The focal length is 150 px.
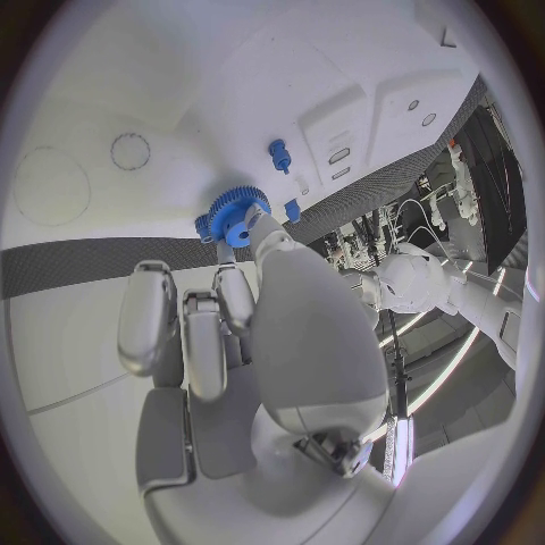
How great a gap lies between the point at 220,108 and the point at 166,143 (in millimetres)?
35

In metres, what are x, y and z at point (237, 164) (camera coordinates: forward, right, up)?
(0.108, -0.023, 0.068)

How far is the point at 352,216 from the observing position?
1.544 feet

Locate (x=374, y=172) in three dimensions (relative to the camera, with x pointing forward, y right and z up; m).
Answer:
(0.200, 0.178, 0.135)

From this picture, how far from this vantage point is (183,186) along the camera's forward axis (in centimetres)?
10.2

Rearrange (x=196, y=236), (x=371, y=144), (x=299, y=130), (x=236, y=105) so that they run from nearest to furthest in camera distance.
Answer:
(x=236, y=105), (x=299, y=130), (x=371, y=144), (x=196, y=236)

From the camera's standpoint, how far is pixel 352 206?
14.05 inches

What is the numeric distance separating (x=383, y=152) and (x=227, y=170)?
19.2 centimetres

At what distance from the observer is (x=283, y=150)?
0.10 metres

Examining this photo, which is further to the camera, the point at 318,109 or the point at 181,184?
the point at 181,184

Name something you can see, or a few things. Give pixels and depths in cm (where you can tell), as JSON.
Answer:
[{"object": "gear", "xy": [235, 215]}, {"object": "small blue peg", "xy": [276, 153], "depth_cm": 10.2}]

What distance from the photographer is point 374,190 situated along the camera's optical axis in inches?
11.34

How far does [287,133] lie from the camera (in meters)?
0.10

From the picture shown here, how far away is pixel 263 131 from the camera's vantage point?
0.09 m

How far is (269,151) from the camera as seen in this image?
0.11 m

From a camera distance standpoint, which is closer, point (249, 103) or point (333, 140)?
point (249, 103)

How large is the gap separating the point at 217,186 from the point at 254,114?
63mm

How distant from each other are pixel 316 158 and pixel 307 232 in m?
0.33
